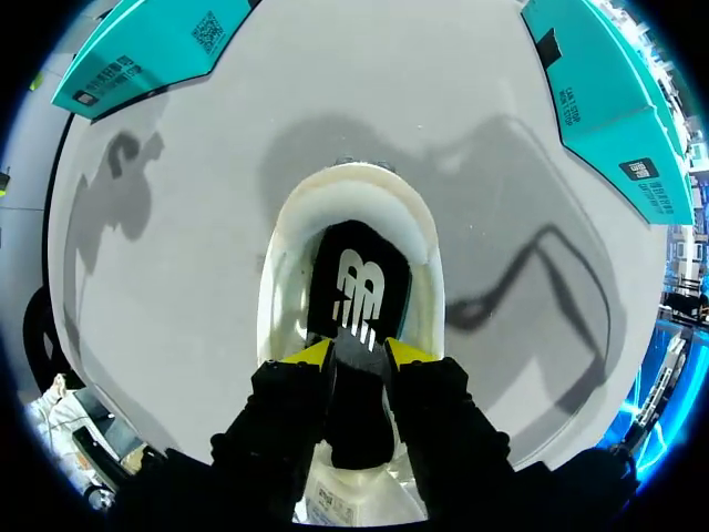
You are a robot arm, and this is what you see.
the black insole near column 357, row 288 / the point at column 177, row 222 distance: 18.1 centimeters
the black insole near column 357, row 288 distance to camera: 12.7 centimeters
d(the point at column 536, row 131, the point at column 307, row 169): 23.4 centimeters
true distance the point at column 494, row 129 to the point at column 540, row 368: 25.6 centimeters
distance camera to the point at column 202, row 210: 17.0 centimeters
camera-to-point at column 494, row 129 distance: 16.8 centimeters
